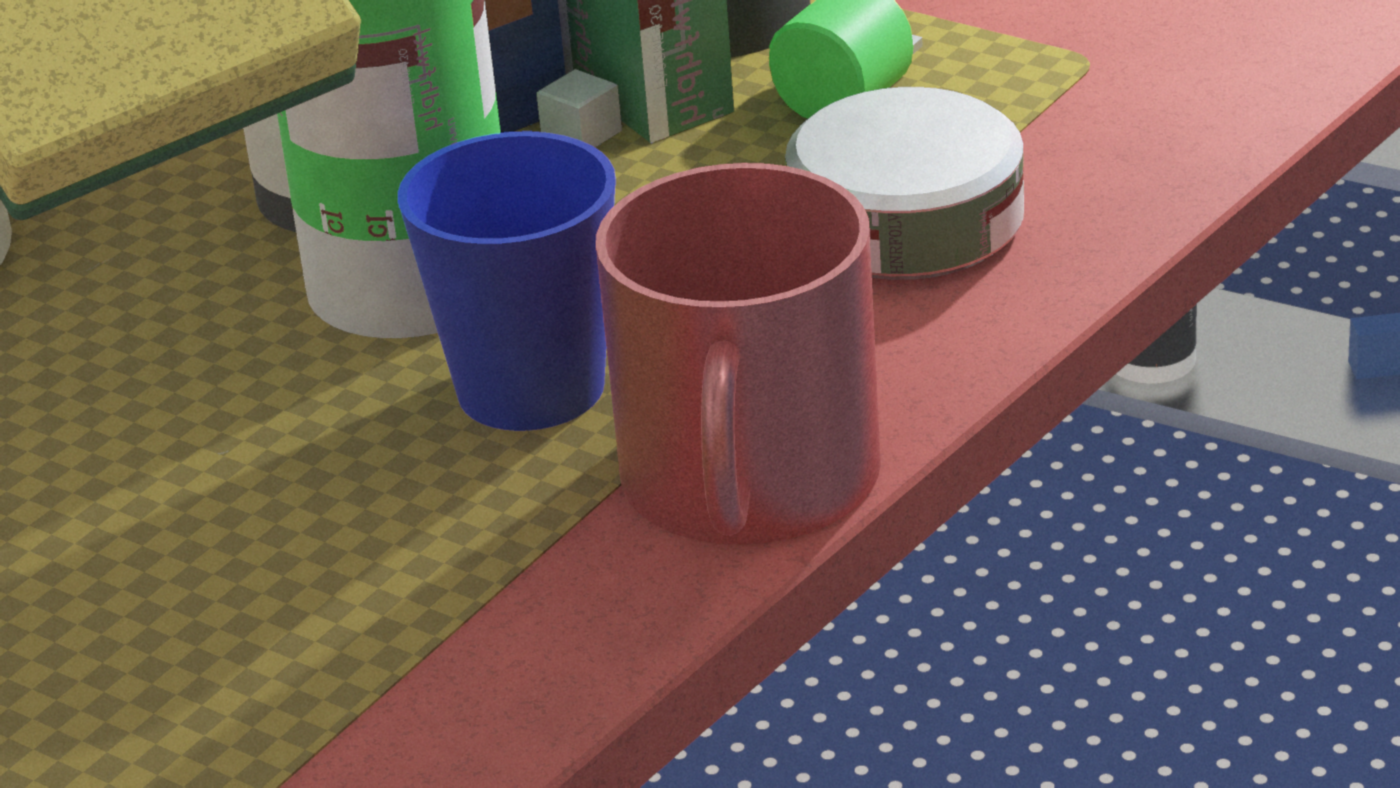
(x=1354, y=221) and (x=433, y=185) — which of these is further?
(x=1354, y=221)

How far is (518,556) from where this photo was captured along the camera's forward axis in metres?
1.029

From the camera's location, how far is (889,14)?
4.056 ft

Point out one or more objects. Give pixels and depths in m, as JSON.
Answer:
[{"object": "mug", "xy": [743, 374], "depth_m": 0.989}, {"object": "charger", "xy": [840, 52], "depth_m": 1.218}]

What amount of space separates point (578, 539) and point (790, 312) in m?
0.112

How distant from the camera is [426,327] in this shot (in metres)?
1.139

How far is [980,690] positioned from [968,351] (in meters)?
1.171

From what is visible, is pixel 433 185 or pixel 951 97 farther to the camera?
pixel 951 97

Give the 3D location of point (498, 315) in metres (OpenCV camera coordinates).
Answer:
(-0.065, -0.026, 1.053)

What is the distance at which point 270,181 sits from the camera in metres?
1.199

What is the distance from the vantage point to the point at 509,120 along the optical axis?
1.252 metres

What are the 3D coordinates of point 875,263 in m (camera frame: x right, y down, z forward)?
(0.062, -0.046, 1.142)

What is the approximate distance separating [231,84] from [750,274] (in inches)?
12.70

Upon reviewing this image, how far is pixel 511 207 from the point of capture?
43.34 inches

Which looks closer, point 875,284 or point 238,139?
point 875,284

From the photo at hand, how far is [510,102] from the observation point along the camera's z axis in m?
1.248

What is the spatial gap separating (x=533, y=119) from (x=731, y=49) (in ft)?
0.294

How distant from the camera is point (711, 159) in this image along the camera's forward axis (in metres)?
1.228
